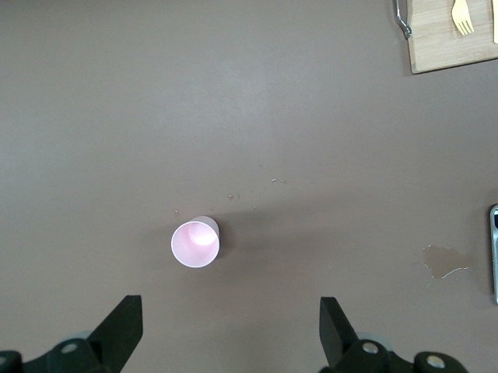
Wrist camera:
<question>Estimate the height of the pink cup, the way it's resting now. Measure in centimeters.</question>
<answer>7.1</answer>
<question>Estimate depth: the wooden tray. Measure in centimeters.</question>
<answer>50.9</answer>
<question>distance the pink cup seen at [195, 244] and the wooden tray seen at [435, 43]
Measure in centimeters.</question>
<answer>54.5</answer>
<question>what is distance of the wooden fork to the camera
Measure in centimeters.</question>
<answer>50.1</answer>
